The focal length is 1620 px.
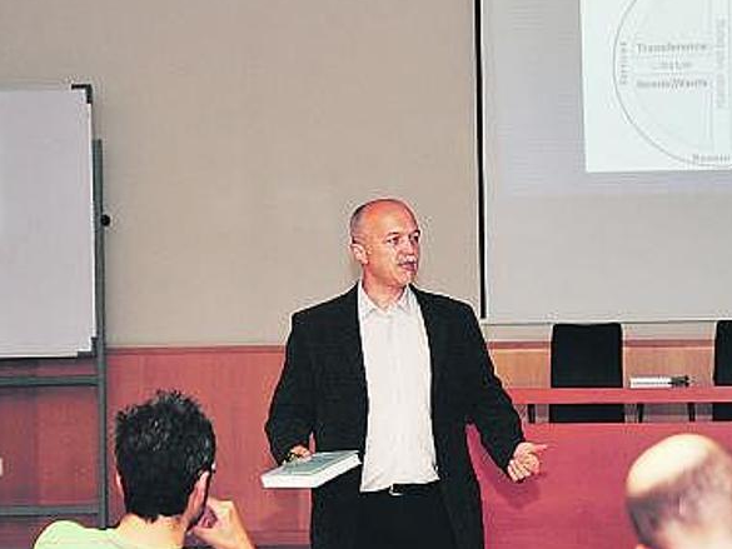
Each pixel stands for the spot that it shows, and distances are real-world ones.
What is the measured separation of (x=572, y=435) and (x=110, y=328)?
2629 millimetres

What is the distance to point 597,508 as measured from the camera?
6.40 meters

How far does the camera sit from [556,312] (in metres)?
7.48

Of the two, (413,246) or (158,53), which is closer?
(413,246)

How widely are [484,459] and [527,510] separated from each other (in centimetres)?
28

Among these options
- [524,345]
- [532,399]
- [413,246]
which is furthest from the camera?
[524,345]

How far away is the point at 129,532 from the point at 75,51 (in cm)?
552

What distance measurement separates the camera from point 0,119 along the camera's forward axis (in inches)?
304

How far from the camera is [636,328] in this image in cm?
764

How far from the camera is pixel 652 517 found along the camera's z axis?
1.99 m

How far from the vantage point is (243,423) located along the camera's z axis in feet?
25.9

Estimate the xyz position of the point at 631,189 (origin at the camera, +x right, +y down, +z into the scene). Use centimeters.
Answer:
(122, -39, 743)

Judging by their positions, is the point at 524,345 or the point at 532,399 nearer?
the point at 532,399

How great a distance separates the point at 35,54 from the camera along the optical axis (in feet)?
26.1

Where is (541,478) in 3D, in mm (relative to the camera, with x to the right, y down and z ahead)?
(695, 810, 6425)

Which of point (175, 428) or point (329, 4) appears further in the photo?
point (329, 4)

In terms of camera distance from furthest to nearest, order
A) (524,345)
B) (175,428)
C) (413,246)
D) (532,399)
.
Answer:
(524,345) → (532,399) → (413,246) → (175,428)

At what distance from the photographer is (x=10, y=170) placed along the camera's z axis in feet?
25.3

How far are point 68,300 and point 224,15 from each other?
62.2 inches

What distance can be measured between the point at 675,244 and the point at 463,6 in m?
1.53

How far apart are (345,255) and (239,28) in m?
1.22

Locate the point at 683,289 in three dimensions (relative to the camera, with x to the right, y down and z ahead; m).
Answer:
(1.47, 0.07, 7.49)

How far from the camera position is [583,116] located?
7.40 meters
